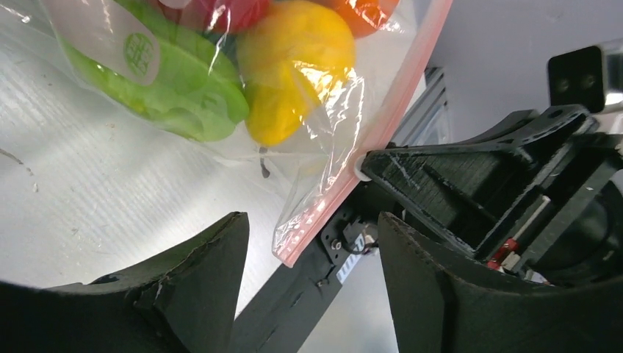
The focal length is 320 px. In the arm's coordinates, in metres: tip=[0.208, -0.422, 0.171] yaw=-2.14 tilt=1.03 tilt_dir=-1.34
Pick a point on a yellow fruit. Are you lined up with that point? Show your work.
Yellow fruit: at (284, 71)
Spot straight below the gripper: (164, 179)
Offset right in the image ≈ 0.006 m
Offset up in the image ≈ 0.069 m
Image right, in the arm's axes = (cos(yaw), sin(yaw)) = (cos(-2.14), sin(-2.14)) = (-0.539, -0.842)
Image up, in the arm's axes = (-sin(yaw), cos(yaw)) = (0.842, -0.539)
Move = offset right · image right + offset up · image up = 0.006 · (-0.539, -0.842) + 0.069 · (0.842, -0.539) = (0.055, -0.042) m
Target = tip + move = (0.208, -0.422) + (0.055, -0.042) = (0.263, -0.464) m
Length of the move = √(0.055² + (-0.042)²) = 0.069 m
Lined up (within 0.02 m)? 0.069 ≥ 0.02, so no
